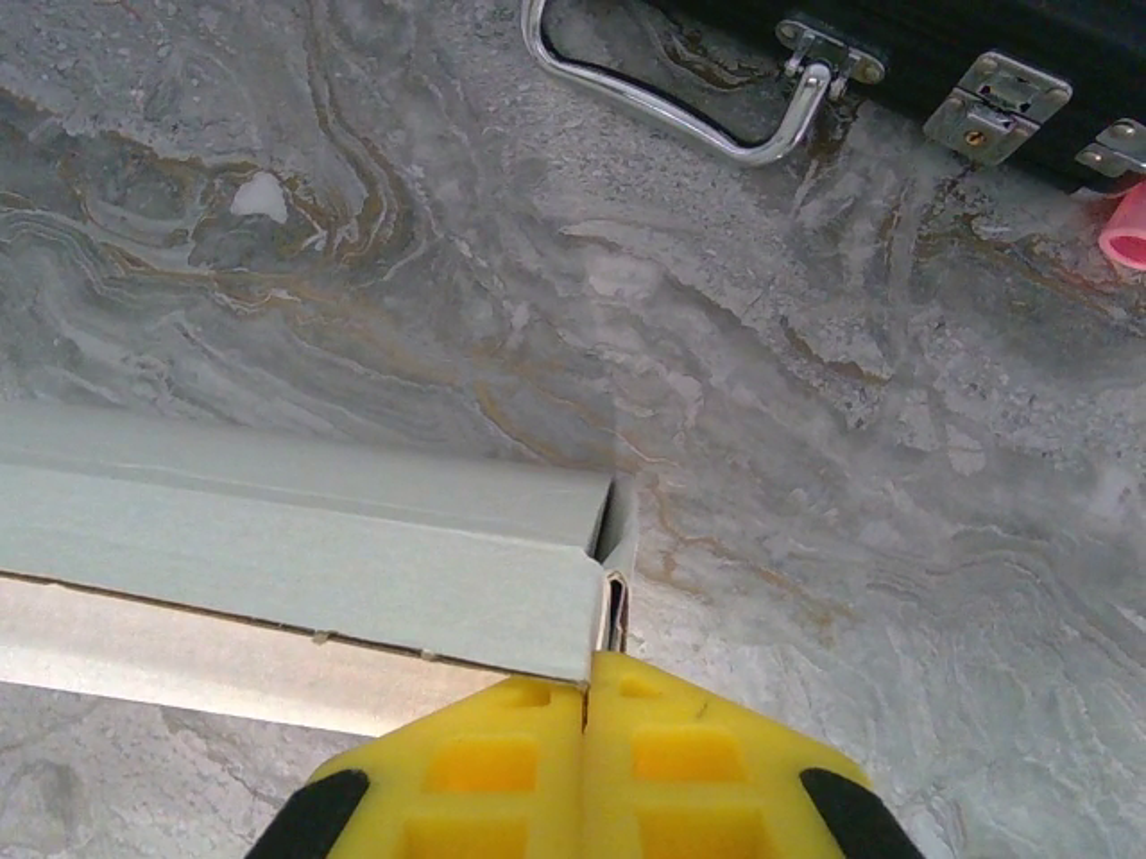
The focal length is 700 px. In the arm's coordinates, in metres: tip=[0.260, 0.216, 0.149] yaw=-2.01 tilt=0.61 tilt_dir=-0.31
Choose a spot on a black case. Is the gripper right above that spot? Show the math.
Black case: at (1087, 43)
Where the gripper would land: (618, 605)
Gap right in the picture: about 0.123 m
Gap up in the picture: about 0.142 m
Picture right, in the arm's axes = (cos(yaw), sin(yaw)) = (cos(-2.01), sin(-2.01)) = (-0.425, -0.905)
Picture up, in the arm's axes = (-sin(yaw), cos(yaw)) = (0.905, -0.425)
Move = gap right * picture right + gap up * picture up = 0.123 * (-0.425, -0.905) + 0.142 * (0.905, -0.425) = (0.076, -0.172) m
Goal = tip + move = (0.260, 0.216) + (0.076, -0.172) = (0.336, 0.044) m
Length of the move = sqrt(0.076^2 + (-0.172)^2) = 0.188 m
Lined up (within 0.02 m)? 0.188 >= 0.02, so no
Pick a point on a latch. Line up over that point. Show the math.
Latch: at (1005, 99)
Where the gripper would land: (618, 605)
Gap right in the picture: about 0.114 m
Gap up in the picture: about 0.141 m
Picture right, in the arm's axes = (cos(yaw), sin(yaw)) = (cos(-2.01), sin(-2.01)) = (-0.425, -0.905)
Picture up, in the arm's axes = (-sin(yaw), cos(yaw)) = (0.905, -0.425)
Move = gap right * picture right + gap up * picture up = 0.114 * (-0.425, -0.905) + 0.141 * (0.905, -0.425) = (0.079, -0.163) m
Goal = tip + move = (0.260, 0.216) + (0.079, -0.163) = (0.339, 0.053) m
Length of the move = sqrt(0.079^2 + (-0.163)^2) = 0.181 m
Already lined up (within 0.02 m)? 0.181 >= 0.02, so no
